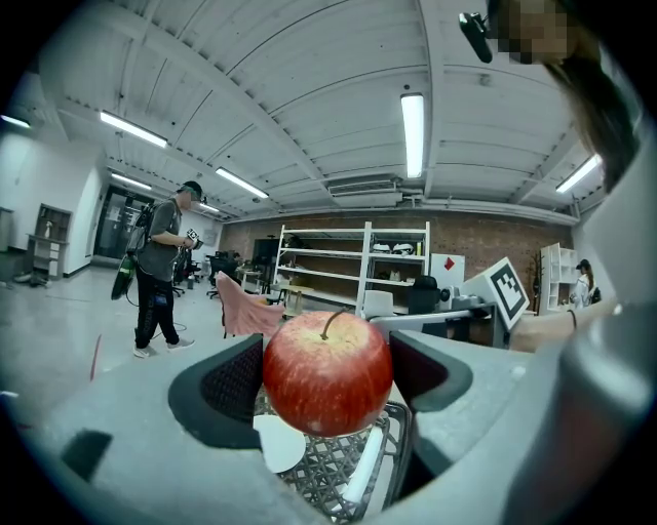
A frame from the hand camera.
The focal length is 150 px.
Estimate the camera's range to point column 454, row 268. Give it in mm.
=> approx. 2026 millimeters
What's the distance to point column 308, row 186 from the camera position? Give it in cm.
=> approx. 342 centimeters
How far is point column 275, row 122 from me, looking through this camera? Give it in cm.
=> approx. 166 centimeters
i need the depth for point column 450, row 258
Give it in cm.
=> approx. 207 centimeters
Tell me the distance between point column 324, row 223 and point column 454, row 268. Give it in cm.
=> approx. 302 centimeters
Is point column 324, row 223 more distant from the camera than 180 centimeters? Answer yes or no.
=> yes
